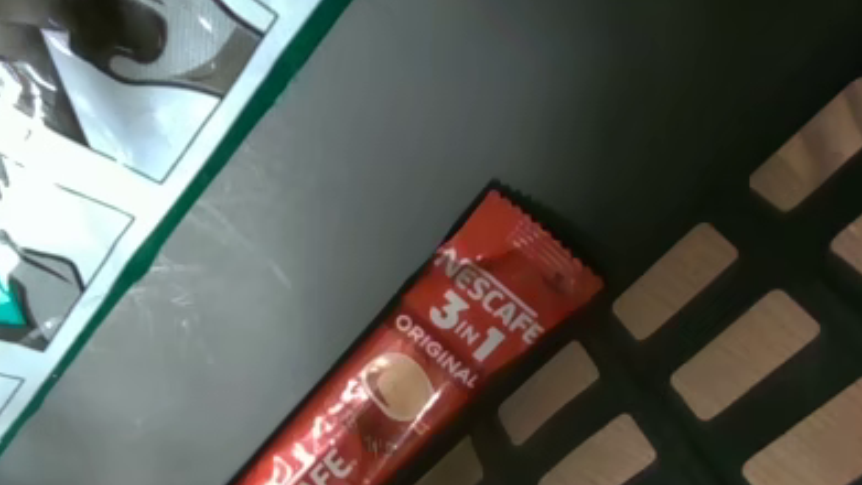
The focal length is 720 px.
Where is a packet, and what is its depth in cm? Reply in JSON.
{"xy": [499, 285], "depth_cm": 16.4}
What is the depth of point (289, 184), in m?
0.149
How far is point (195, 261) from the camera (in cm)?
15.8
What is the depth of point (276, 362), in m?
0.179
